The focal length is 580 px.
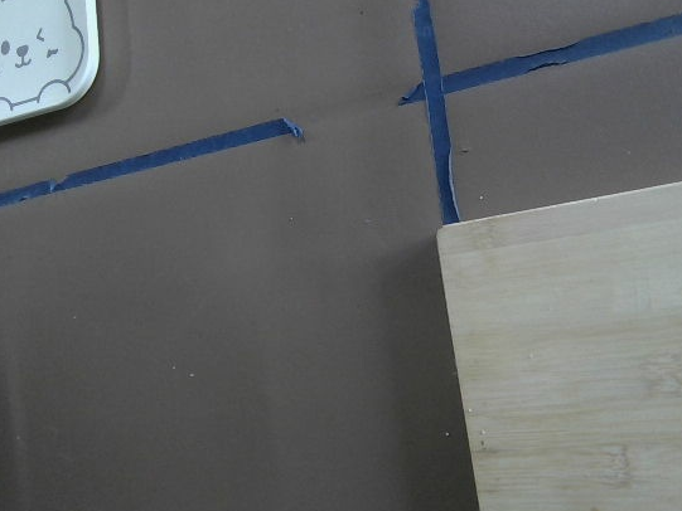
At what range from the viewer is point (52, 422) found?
406 mm

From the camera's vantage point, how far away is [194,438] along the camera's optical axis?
1.191 feet

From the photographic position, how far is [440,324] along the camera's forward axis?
306 mm

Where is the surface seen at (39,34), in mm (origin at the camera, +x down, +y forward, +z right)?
(-158, 417, -215)

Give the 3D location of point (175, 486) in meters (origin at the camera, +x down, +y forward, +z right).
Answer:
(0.142, 0.367, -0.102)

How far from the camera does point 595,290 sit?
0.26m

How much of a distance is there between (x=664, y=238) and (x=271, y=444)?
0.773ft

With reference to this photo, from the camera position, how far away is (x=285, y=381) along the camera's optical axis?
0.34 meters

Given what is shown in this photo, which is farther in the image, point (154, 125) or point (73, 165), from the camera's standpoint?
point (73, 165)

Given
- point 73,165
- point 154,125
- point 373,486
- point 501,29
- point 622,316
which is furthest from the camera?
point 73,165

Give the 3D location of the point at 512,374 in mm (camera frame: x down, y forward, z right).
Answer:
(56, 276, 81)

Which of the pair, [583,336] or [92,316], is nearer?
[583,336]

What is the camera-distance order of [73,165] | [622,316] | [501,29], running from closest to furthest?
[622,316], [501,29], [73,165]

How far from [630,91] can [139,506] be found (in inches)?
14.65

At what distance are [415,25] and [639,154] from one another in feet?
0.44

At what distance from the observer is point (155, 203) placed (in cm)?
37.8

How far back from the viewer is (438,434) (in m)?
0.30

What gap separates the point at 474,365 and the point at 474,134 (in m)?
0.12

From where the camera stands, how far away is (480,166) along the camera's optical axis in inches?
11.80

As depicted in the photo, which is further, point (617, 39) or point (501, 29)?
point (501, 29)

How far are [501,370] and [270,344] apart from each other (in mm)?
135

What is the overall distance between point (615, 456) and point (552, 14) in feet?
0.70

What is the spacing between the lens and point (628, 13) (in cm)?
27.4
